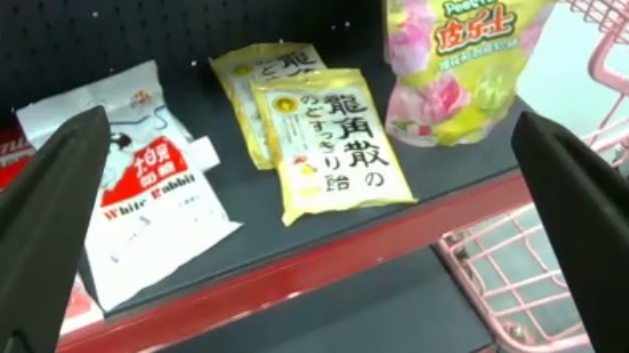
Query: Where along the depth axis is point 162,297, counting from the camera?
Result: 45.0 cm
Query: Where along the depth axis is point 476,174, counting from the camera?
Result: 55.6 cm
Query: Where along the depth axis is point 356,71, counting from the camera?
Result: 62.3 cm
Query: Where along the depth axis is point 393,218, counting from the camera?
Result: 51.8 cm
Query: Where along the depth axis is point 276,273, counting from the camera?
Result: 48.1 cm
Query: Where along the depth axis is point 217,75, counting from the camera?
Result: 62.1 cm
